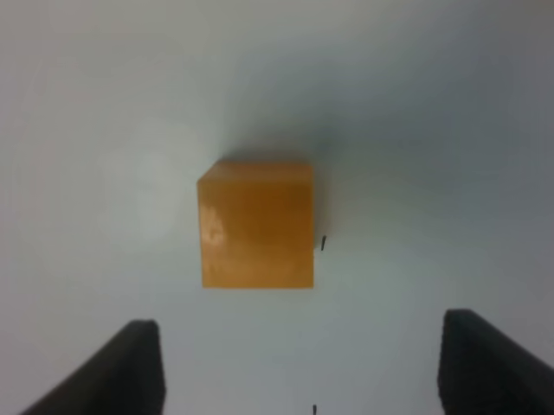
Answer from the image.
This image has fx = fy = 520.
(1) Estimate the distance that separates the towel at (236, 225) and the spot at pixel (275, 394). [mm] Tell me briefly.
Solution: I can't see the towel here.
(2) Looking at this photo, what's the depth of the spot at pixel (22, 82)? [mm] Use a full sentence.
Solution: By my estimate, the spot at pixel (22, 82) is 212 millimeters from the camera.
(3) Less than 300 millimeters between the lens and the small matte orange cube?
Solution: yes
